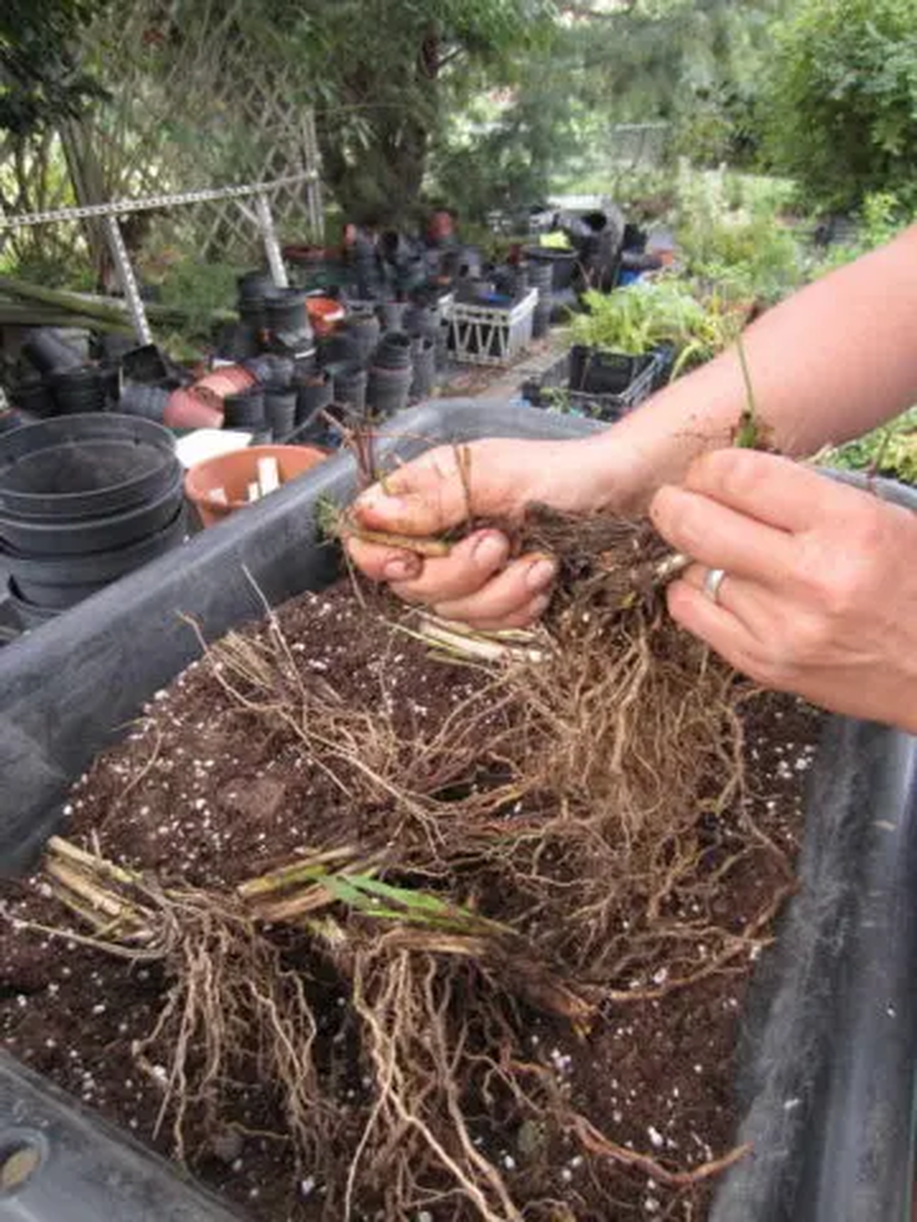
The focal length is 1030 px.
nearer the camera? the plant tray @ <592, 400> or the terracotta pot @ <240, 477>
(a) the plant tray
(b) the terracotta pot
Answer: (b)
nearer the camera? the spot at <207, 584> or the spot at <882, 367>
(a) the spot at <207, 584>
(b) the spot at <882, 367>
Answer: (b)
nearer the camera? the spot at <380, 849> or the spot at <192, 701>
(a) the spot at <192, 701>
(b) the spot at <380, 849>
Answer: (b)
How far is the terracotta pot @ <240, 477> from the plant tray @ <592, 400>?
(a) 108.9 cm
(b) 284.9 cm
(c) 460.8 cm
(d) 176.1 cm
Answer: (a)
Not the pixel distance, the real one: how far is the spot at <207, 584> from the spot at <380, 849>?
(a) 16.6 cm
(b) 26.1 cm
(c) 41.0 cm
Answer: (c)
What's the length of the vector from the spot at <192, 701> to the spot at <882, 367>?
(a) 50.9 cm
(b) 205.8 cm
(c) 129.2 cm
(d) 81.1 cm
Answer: (d)
